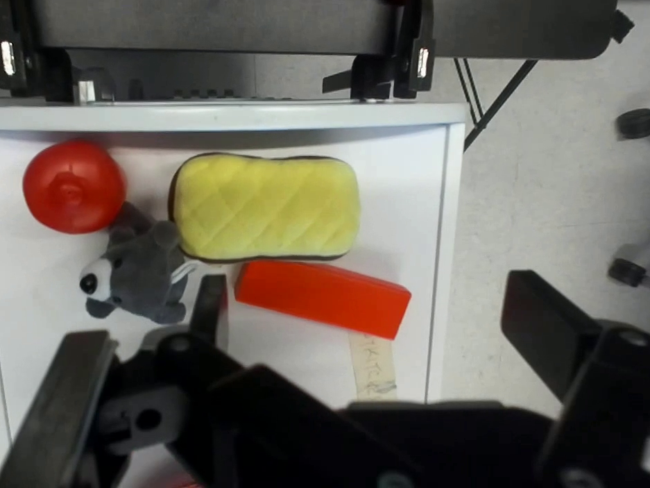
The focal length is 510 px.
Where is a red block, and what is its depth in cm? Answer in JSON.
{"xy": [322, 297], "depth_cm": 26.9}
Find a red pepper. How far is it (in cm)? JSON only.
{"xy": [75, 185], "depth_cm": 20.6}
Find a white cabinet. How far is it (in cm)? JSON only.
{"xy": [13, 312], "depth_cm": 26.0}
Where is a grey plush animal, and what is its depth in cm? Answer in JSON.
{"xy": [139, 276], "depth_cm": 21.5}
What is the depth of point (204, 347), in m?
0.11
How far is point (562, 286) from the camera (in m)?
1.30
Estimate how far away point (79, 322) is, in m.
0.27
